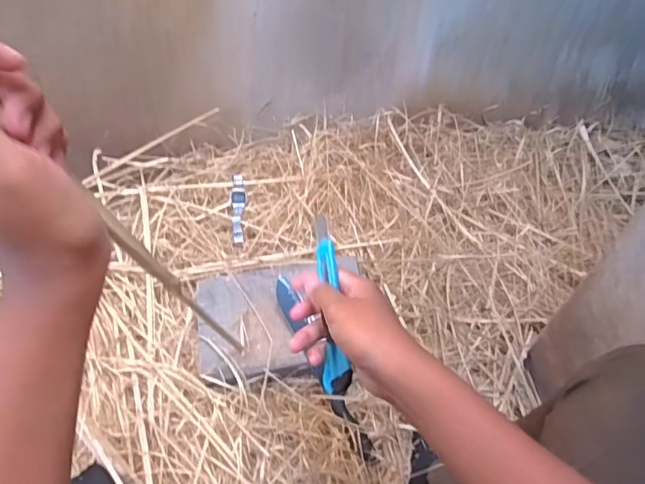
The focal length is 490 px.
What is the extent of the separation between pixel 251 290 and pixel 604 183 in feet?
2.887

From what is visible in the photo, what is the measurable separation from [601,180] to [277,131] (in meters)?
0.765

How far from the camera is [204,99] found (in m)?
0.957

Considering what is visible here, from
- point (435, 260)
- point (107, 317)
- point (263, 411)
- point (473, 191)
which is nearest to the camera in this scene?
point (263, 411)

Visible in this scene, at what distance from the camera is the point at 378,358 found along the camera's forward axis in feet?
1.266

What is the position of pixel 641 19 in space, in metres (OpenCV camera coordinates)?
(0.670, -0.468, 1.036)

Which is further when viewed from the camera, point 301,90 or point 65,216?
point 301,90

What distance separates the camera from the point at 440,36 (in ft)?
3.229

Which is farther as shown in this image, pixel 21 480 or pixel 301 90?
pixel 301 90

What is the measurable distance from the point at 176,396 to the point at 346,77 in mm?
681

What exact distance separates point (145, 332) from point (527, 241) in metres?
0.743

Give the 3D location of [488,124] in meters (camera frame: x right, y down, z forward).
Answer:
(0.394, -0.279, 1.172)

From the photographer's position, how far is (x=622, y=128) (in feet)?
4.172

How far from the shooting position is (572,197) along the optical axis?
110.2 cm

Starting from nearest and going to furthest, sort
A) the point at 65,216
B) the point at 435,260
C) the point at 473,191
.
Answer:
the point at 65,216 < the point at 435,260 < the point at 473,191

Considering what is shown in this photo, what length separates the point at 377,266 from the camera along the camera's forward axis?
0.909 metres

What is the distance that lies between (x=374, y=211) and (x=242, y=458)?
0.520m

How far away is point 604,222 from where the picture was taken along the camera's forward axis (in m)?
1.078

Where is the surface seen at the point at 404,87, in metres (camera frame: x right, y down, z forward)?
(0.174, -0.330, 1.051)

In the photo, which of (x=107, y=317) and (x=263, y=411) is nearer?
(x=263, y=411)

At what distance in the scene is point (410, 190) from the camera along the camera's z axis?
3.380ft

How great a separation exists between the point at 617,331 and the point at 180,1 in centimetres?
83.0

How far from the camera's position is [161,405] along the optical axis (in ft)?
2.496
